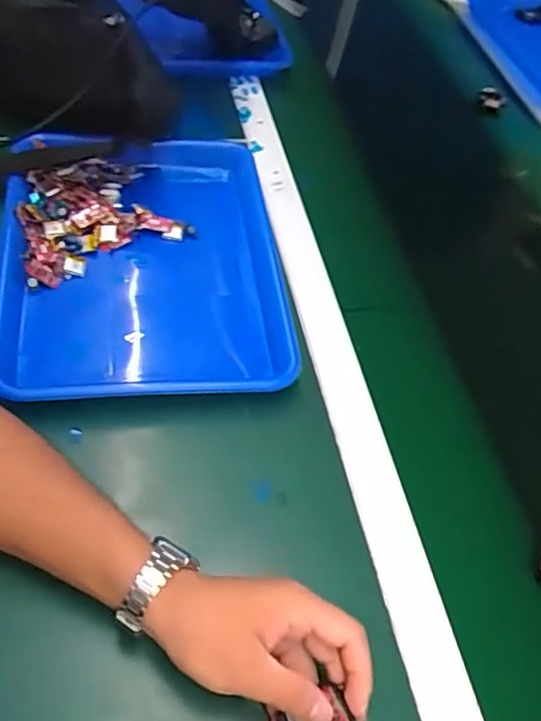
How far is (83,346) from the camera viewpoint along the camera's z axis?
0.528 metres

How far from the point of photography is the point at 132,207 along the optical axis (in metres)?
0.607

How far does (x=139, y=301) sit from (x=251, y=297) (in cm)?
10.4

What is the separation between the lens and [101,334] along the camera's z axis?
53.3 centimetres

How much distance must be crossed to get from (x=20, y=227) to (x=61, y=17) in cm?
20.5

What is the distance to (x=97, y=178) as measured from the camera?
63.8 centimetres

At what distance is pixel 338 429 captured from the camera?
0.529 m

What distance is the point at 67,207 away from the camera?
599 millimetres

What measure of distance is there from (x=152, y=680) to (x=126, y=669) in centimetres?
1.8

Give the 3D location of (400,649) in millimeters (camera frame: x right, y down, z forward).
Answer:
(88, 195, 420)

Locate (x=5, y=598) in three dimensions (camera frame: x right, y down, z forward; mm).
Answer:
(-169, 152, 387)

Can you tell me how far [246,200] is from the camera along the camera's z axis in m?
0.662

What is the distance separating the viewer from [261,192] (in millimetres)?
674

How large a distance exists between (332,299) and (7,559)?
0.382 m

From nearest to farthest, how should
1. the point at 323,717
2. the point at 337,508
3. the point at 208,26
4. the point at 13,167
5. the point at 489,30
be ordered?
the point at 323,717
the point at 337,508
the point at 13,167
the point at 208,26
the point at 489,30

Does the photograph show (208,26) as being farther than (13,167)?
Yes

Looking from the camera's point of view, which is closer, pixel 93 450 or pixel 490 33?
pixel 93 450

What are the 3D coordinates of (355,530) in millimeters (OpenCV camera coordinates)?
(62, 124, 453)

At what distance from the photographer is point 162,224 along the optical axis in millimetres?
604

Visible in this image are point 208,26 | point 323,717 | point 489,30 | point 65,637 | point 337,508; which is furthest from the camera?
point 489,30

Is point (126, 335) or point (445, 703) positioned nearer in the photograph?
point (445, 703)

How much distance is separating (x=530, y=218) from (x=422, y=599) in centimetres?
84.8

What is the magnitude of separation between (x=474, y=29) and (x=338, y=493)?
87.6cm
